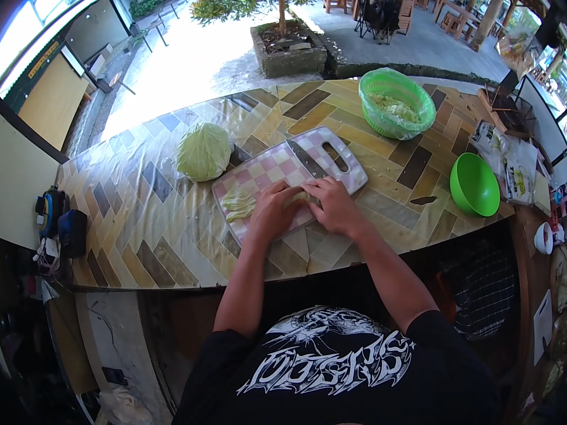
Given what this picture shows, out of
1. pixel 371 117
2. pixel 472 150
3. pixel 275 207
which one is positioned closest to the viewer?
pixel 275 207

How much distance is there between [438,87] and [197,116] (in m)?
0.97

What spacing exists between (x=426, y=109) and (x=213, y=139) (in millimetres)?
598

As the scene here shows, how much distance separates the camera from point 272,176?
540 mm

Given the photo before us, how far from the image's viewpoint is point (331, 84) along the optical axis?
0.64 m

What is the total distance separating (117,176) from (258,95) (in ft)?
1.87

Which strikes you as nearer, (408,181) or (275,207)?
(275,207)

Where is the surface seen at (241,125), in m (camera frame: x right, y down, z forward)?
(-0.128, -0.258, 0.608)

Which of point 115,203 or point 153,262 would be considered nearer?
point 153,262

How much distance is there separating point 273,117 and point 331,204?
1.160 feet

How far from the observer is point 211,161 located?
495mm

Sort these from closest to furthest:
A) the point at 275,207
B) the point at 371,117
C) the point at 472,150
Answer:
the point at 275,207 < the point at 371,117 < the point at 472,150

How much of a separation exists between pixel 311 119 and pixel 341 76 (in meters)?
2.12

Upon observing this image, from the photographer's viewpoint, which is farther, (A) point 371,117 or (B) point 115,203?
(B) point 115,203

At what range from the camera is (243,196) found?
51.5cm

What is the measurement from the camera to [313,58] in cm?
181.1

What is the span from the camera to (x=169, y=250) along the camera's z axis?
508 millimetres

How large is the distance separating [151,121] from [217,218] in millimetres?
503

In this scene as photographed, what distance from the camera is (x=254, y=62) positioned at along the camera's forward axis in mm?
2127

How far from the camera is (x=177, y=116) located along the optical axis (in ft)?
2.13

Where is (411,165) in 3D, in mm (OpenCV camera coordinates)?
(362, -131, 532)

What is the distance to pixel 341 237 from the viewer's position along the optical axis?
49.1 cm

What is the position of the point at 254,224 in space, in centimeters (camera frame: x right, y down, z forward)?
(-6.1, 2.4, 45.2)
